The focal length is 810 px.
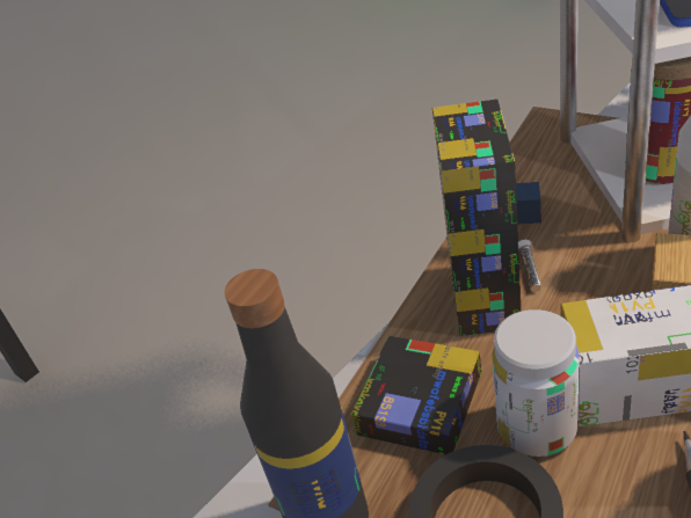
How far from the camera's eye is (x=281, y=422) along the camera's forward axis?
0.48m

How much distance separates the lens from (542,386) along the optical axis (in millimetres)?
547

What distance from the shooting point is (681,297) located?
1.967 ft

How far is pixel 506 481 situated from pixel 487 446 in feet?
0.09

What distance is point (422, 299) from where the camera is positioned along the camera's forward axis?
75.3 cm

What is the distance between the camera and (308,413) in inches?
19.13

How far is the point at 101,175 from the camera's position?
2566mm

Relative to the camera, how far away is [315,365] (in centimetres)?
49.5

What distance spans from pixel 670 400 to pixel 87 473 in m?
1.37

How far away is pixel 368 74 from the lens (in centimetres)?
278.8

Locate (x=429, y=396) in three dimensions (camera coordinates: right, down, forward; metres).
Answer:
(0.066, 0.107, 0.630)

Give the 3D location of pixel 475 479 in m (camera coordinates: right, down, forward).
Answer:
(0.096, 0.162, 0.594)

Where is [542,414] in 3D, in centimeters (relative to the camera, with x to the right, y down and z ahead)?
(13.8, 10.9, 56.5)

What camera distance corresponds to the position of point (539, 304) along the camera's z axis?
2.369 feet
